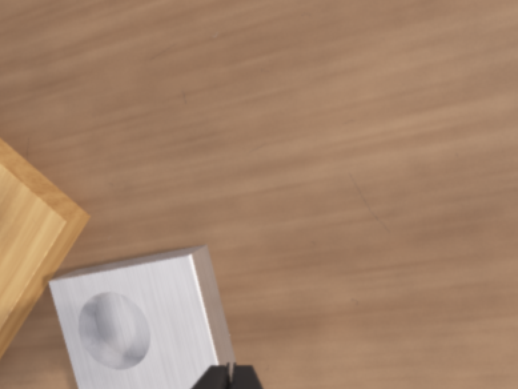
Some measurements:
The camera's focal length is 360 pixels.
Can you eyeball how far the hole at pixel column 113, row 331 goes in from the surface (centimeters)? 1.1
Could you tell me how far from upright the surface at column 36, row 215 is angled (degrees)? 90
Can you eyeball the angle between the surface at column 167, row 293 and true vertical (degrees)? 90
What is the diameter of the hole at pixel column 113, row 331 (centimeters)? 3.7
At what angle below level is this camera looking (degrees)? 74
